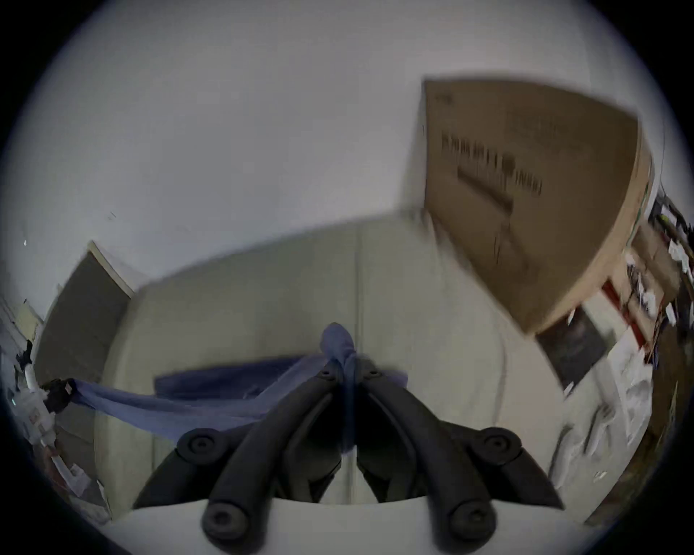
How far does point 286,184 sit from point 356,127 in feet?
0.916

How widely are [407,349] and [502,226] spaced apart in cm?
33.3

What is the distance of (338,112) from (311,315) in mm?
553

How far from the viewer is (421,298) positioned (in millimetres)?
432

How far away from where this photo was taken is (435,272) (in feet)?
1.567

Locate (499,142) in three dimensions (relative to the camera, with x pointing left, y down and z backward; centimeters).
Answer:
(-30.9, -27.4, -27.8)

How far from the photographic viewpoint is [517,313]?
34.5 centimetres

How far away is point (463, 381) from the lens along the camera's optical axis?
0.970ft

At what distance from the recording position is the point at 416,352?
0.350 m

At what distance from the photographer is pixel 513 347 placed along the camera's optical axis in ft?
1.025

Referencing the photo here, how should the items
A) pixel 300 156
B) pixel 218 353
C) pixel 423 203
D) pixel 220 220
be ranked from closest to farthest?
1. pixel 218 353
2. pixel 300 156
3. pixel 220 220
4. pixel 423 203

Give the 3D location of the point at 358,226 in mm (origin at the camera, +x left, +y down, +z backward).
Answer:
(-36, -168, -656)

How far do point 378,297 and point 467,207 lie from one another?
34.2cm

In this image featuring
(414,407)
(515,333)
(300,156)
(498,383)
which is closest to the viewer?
(414,407)

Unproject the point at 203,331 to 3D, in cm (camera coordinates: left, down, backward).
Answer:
(37.6, 14.0, -44.4)

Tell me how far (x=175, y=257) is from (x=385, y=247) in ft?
2.708

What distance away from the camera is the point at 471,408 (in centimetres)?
26.0

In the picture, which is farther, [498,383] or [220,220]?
[220,220]

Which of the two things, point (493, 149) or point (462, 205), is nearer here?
point (493, 149)

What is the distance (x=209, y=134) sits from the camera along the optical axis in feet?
1.340

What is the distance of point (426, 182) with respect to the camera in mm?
649

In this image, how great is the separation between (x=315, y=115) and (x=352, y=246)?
402mm

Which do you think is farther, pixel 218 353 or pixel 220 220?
pixel 220 220
